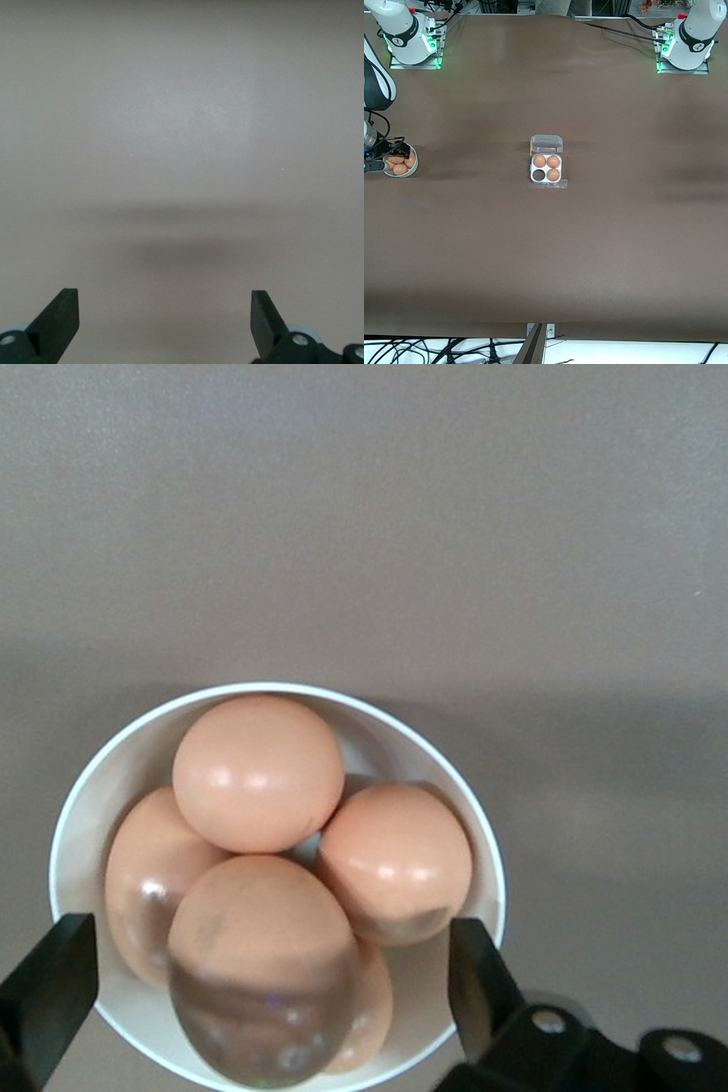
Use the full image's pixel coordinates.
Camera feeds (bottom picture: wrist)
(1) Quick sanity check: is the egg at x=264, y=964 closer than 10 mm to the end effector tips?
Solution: no
